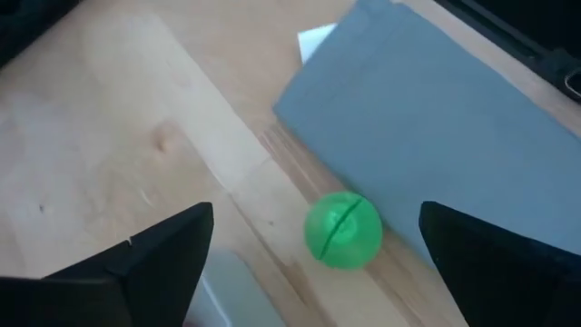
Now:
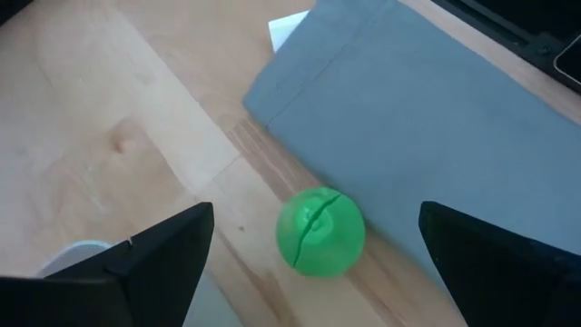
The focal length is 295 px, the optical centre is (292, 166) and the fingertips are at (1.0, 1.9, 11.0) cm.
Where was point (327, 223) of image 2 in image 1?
[352, 226]
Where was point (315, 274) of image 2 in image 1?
[338, 267]
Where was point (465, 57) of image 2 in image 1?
[480, 72]
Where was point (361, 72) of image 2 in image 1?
[383, 83]
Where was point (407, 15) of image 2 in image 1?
[427, 29]
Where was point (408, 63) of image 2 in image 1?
[425, 75]
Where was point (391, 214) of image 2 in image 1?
[406, 217]
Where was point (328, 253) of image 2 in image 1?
[351, 250]
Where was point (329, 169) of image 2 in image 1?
[350, 173]
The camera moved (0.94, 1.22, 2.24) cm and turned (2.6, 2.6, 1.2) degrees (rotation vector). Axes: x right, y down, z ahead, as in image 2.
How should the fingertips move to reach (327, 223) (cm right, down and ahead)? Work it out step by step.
Match in image 1: (352, 226)
Lens distortion: small
Without the rotation = (352, 226) rotated by (-2.6, -2.6, -1.2) degrees = (340, 238)
Shift in y = 238 − 223 = 15 px
Pixels from centre = 238 − 166 = 72 px
Depth = (focal length × move down − pixels from centre × move ahead) / shift = (295 × 1.22 − 72 × 2.24) / 15 = (359.9 − 161.28) / 15 = 198.62 / 15 = 13.2 cm
Right of the camera = (x − centre x) × depth / focal length = (327 − 292) × 13.2 / 295 = 1.6 cm
Down from the camera = (y − centre y) × depth / focal length = (223 − 166) × 13.2 / 295 = 2.6 cm
Offset = (right, down, depth) − fingertips = (1.6, 2.6, 13.2) − (1.0, 1.9, 11.0) = (0.6, 0.7, 2.2) cm
Between the fingers? no
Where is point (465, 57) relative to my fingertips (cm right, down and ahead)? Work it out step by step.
Match in image 1: (480, 72)
Lens distortion: small
Without the rotation = (480, 72) rotated by (-2.6, -2.6, -1.2) degrees = (458, 85)
Shift in y = 85 − 57 = 28 px
Pixels from centre = 85 − 166 = -81 px
Depth = (focal length × move down − pixels from centre × move ahead) / shift = (295 × 1.22 − (-81) × 2.24) / 28 = (359.9 − (-181.44)) / 28 = 541.34 / 28 = 19.3 cm
Right of the camera = (x − centre x) × depth / focal length = (465 − 292) × 19.3 / 295 = 11.3 cm
Down from the camera = (y − centre y) × depth / focal length = (57 − 166) × 19.3 / 295 = -7.1 cm
Offset = (right, down, depth) − fingertips = (11.3, -7.1, 19.3) − (1.0, 1.9, 11.0) = (10.3, -9.0, 8.3) cm
Between the fingers? no
